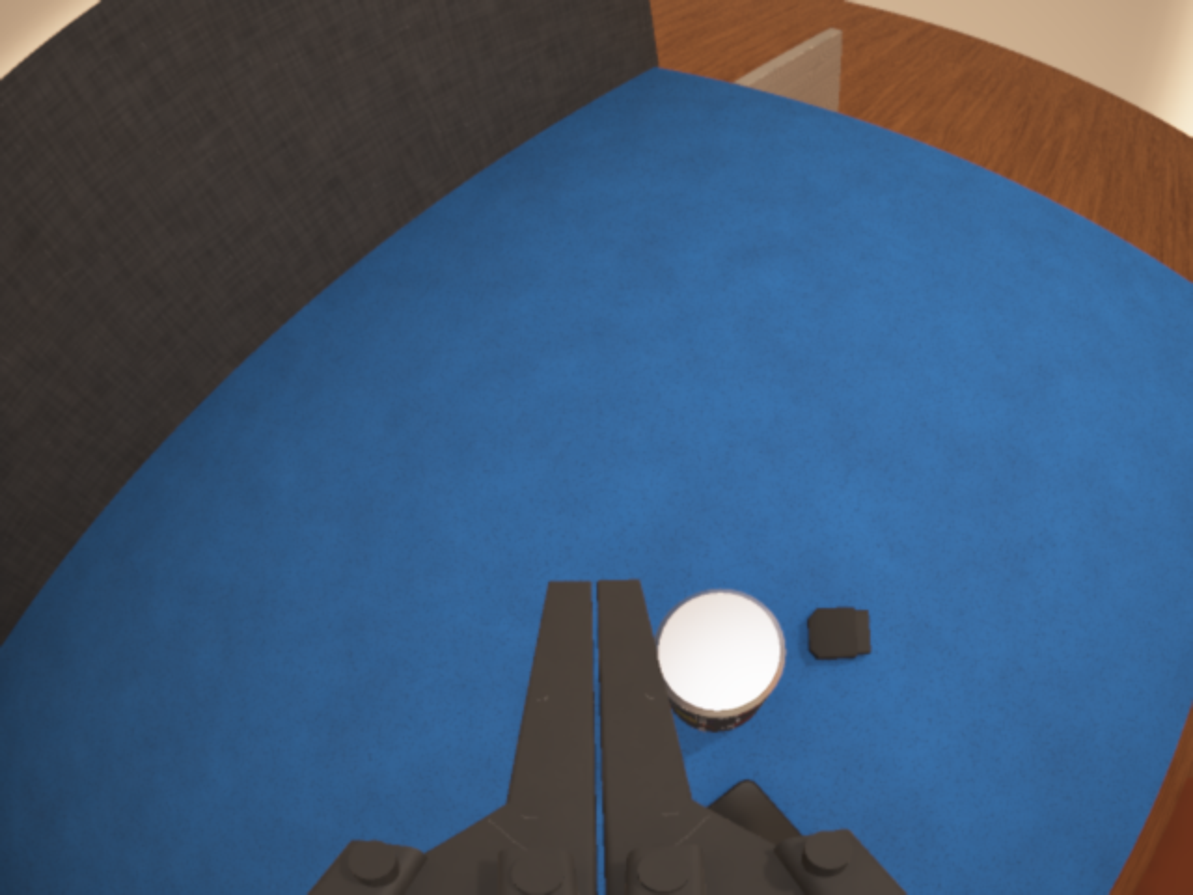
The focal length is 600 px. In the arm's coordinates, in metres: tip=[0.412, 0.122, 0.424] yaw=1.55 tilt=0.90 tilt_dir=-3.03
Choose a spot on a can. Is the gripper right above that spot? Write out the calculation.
Can: at (720, 659)
Where the gripper would land if lowered straight down: (678, 743)
Gap right in the picture ≈ 0.029 m
Gap up in the picture ≈ 0.037 m
Picture right, in the arm's axes = (cos(yaw), sin(yaw)) = (cos(1.55), sin(1.55)) = (0.021, 1.000)
Picture up, in the arm's axes = (-sin(yaw), cos(yaw)) = (-1.000, 0.021)
Move = gap right × picture right + gap up × picture up = 0.029 × (0.021, 1.000) + 0.037 × (-1.000, 0.021) = (-0.036, 0.030) m
New position = tip + move = (0.412, 0.122) + (-0.036, 0.030) = (0.376, 0.152) m
Length of the move = √((-0.036)² + 0.030²) = 0.047 m
Lined up (within 0.02 m)? 0.047 ≥ 0.02, so no
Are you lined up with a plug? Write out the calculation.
Plug: at (837, 633)
Where the gripper would land if lowered straight down: (678, 743)
Gap right in the picture ≈ 0.121 m
Gap up in the picture ≈ 0.065 m
Picture right, in the arm's axes = (cos(yaw), sin(yaw)) = (cos(1.55), sin(1.55)) = (0.021, 1.000)
Picture up, in the arm's axes = (-sin(yaw), cos(yaw)) = (-1.000, 0.021)
Move = gap right × picture right + gap up × picture up = 0.121 × (0.021, 1.000) + 0.065 × (-1.000, 0.021) = (-0.062, 0.122) m
New position = tip + move = (0.412, 0.122) + (-0.062, 0.122) = (0.350, 0.244) m
Length of the move = √((-0.062)² + 0.122²) = 0.137 m
Lined up (within 0.02 m)? 0.137 ≥ 0.02, so no
